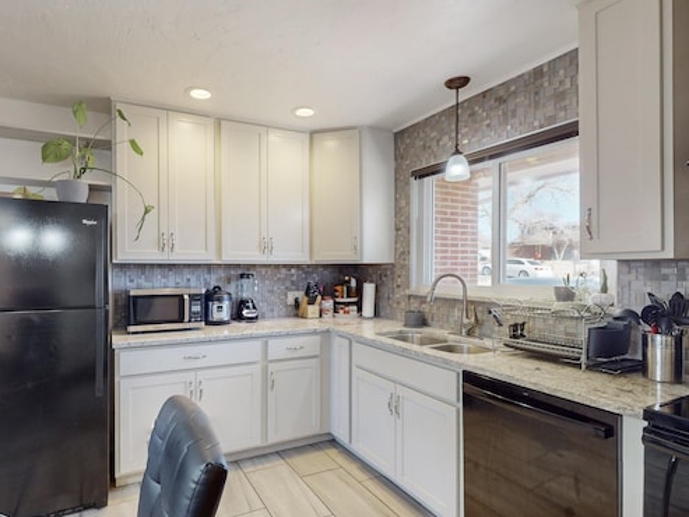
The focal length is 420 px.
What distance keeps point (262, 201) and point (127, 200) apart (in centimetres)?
93

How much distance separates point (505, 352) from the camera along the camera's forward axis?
215 cm

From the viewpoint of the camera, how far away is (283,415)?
2.84 meters

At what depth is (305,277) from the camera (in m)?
3.61

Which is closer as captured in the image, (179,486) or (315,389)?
(179,486)

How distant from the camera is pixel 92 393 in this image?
2.12 m

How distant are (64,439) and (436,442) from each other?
189 centimetres

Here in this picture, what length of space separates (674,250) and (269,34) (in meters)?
1.89

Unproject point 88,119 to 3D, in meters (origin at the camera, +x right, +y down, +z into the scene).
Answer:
(-1.79, -0.97, 2.85)

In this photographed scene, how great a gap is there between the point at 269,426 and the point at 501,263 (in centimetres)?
186

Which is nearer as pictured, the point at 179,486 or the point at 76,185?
the point at 179,486

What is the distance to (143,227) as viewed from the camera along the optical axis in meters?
2.70

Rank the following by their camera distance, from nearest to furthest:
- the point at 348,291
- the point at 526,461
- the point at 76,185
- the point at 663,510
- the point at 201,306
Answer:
1. the point at 663,510
2. the point at 526,461
3. the point at 76,185
4. the point at 201,306
5. the point at 348,291

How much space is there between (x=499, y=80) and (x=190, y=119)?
79.4 inches

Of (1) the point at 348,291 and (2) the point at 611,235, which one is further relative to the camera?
(1) the point at 348,291

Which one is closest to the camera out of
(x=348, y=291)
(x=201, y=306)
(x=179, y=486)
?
(x=179, y=486)

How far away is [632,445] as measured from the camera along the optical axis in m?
1.33

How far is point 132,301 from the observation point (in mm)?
2633

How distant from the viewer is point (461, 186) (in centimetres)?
301

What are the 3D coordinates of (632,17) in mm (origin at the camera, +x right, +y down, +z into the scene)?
(1074, -902, 1653)

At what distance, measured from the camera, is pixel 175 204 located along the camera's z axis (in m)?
2.83

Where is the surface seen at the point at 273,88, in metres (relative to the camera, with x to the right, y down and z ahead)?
(-0.45, -1.04, 2.59)

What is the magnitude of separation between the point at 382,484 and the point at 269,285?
1.70 metres
